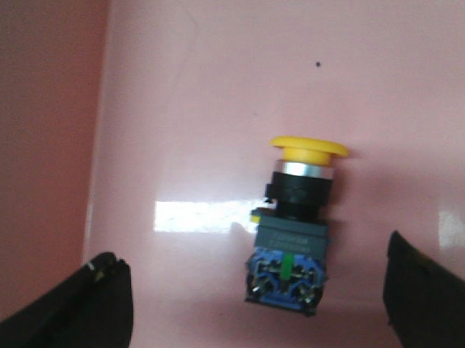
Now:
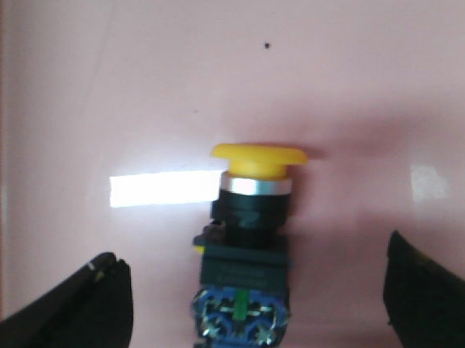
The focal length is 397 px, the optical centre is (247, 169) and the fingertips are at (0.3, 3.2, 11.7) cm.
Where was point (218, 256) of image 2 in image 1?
[270, 225]
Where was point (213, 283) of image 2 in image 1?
[265, 247]
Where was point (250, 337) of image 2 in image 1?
[292, 294]
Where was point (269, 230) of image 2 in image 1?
[313, 209]
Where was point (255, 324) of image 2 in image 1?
[298, 284]
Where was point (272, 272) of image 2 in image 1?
[314, 241]
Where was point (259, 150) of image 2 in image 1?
[309, 141]
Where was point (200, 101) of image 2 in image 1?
[260, 106]
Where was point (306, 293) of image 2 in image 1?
[340, 272]
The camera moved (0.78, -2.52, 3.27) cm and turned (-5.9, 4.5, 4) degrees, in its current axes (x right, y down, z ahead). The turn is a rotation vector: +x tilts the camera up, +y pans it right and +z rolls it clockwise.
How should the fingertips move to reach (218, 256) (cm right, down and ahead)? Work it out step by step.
Match in image 1: (270, 225)
Lens distortion: small
With the camera's turn undone = (270, 225) rotated by (5.9, -4.5, -4) degrees = (241, 183)
Parallax in y = 183 - 256 = -73 px
Pixels from centre = 183 - 169 = 14 px
Depth = (focal length * move down - pixels from centre * move ahead) / parallax = (397 * (-2.52) - 14 * 3.27) / (-73) = (-1000.44 - 45.78) / (-73) = -1046.22 / (-73) = 14.3 cm
Right of the camera = (x - centre x) * depth / focal length = (218 - 247) * 14.3 / 397 = -1.0 cm
Down from the camera = (y - centre y) * depth / focal length = (256 - 169) * 14.3 / 397 = 3.1 cm
From the fingertips = (right, down, depth) - fingertips = (-1.0, 3.1, 14.3) - (0.3, 3.2, 11.7) = (-1.3, -0.1, 2.6) cm
Between the fingers? no
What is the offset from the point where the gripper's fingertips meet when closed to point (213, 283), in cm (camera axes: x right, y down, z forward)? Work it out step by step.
Match in image 1: (265, 247)
Lens distortion: small
With the camera's turn undone = (265, 247) rotated by (5.9, -4.5, -4) degrees = (238, 205)
Parallax in y = 205 - 283 = -78 px
Pixels from centre = 205 - 169 = 36 px
Depth = (focal length * move down - pixels from centre * move ahead) / parallax = (397 * (-2.52) - 36 * 3.27) / (-78) = (-1000.44 - 117.72) / (-78) = -1118.16 / (-78) = 14.3 cm
Right of the camera = (x - centre x) * depth / focal length = (213 - 247) * 14.3 / 397 = -1.2 cm
Down from the camera = (y - centre y) * depth / focal length = (283 - 169) * 14.3 / 397 = 4.1 cm
From the fingertips = (right, down, depth) - fingertips = (-1.2, 4.1, 14.3) - (0.3, 3.2, 11.7) = (-1.5, 0.9, 2.6) cm
Between the fingers? no
